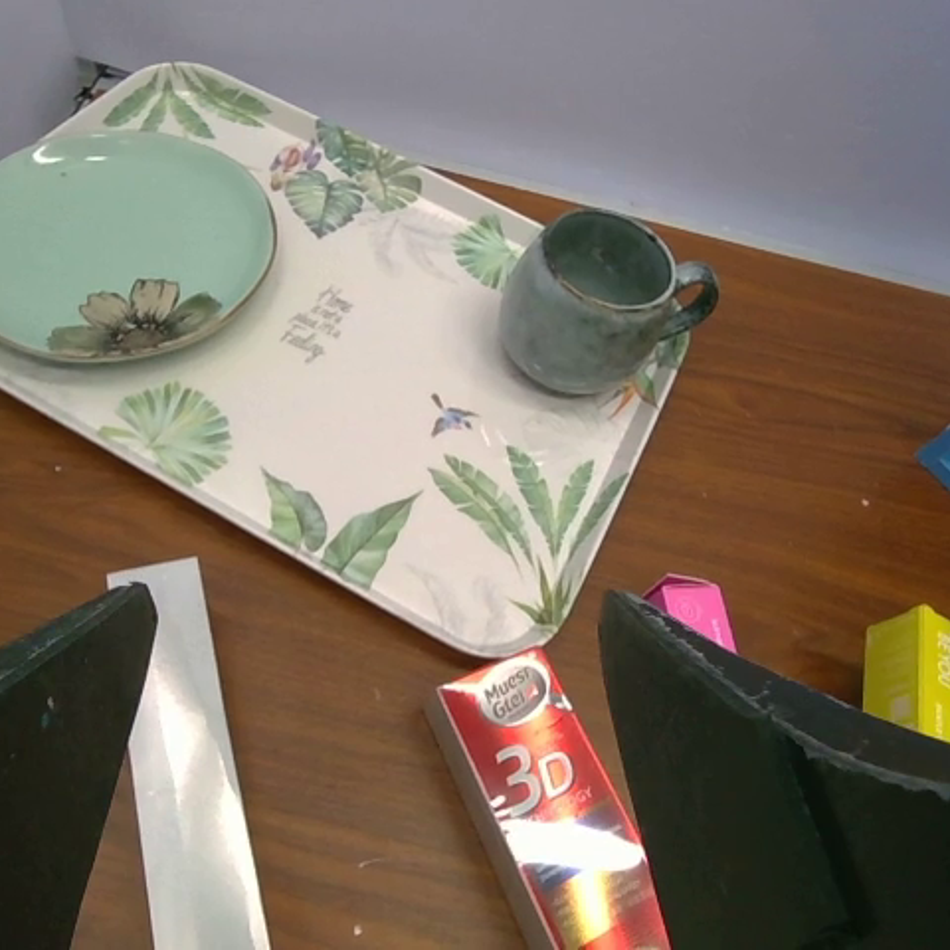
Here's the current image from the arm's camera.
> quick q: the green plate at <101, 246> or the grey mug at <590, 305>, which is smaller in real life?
grey mug
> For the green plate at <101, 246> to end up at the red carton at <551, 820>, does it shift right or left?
right
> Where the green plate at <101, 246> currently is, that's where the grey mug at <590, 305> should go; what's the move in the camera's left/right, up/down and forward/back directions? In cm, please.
left: 29.1, up: 5.3 and forward: 6.8
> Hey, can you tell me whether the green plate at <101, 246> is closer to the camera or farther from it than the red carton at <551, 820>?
farther
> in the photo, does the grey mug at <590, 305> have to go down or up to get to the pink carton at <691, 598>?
down
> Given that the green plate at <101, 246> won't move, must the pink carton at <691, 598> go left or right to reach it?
left
